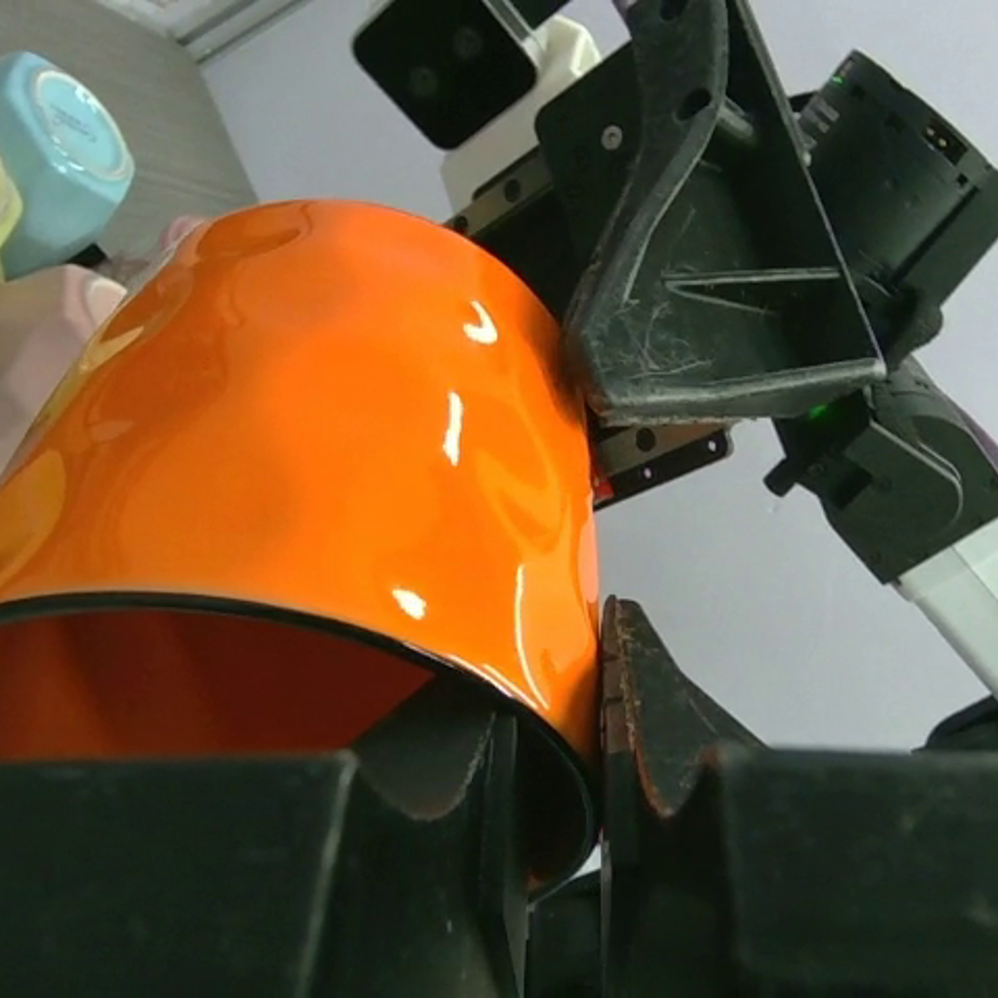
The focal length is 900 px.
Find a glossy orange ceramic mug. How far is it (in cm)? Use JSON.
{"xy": [300, 416], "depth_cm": 10.2}
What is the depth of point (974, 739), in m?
0.467
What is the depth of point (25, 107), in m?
0.339
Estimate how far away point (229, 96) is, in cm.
80.9
